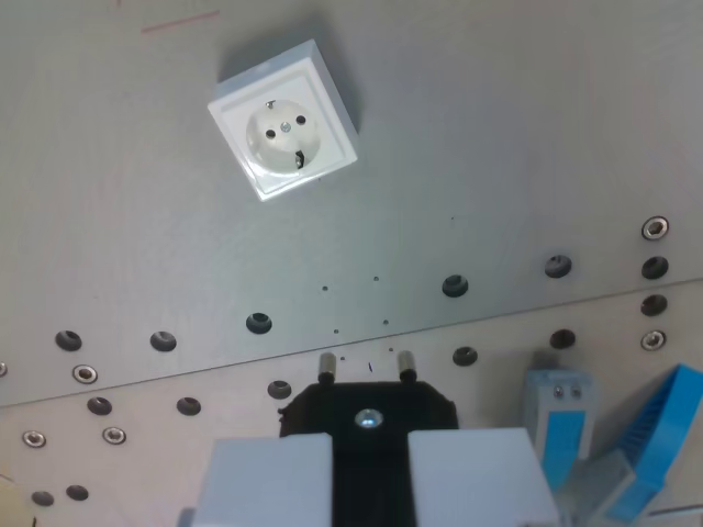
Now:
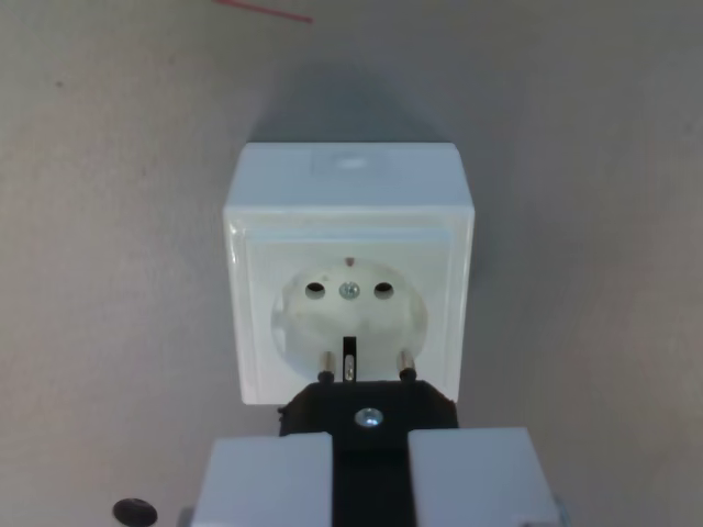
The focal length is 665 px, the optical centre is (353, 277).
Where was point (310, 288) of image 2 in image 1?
[268, 134]
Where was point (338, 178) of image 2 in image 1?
[256, 75]
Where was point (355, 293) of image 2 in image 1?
[289, 128]
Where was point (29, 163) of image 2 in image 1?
[127, 138]
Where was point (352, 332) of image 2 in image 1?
[297, 148]
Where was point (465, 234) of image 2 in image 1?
[311, 70]
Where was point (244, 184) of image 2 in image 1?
[215, 95]
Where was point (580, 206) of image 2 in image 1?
[394, 43]
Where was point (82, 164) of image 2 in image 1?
[150, 128]
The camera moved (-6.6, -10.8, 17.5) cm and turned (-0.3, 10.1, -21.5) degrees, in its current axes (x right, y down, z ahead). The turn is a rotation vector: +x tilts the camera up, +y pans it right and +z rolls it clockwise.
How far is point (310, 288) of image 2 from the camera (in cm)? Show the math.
Match in image 1: (268, 134)
Lens distortion: small
Without the rotation = (268, 134) rotated by (0.3, -10.1, 21.5) degrees = (210, 82)
Disparity in y = 82 − 288 = -206 px
Pixels from centre = 82 − 277 = -195 px
Depth = (focal length × move down − pixels from centre × move ahead) / disparity = (665 × (-10.8) − (-195) × 17.5) / (-206) = (-7182 − (-3412.5)) / (-206) = -3769.5 / (-206) = 18.3 cm
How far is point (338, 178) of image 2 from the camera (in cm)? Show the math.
Match in image 1: (256, 75)
Lens distortion: small
Without the rotation = (256, 75) rotated by (0.3, -10.1, 21.5) degrees = (220, 20)
Disparity in y = 20 − 178 = -158 px
Pixels from centre = 20 − 277 = -257 px
Depth = (focal length × move down − pixels from centre × move ahead) / disparity = (665 × (-10.8) − (-257) × 17.5) / (-158) = (-7182 − (-4497.5)) / (-158) = -2684.5 / (-158) = 17.0 cm
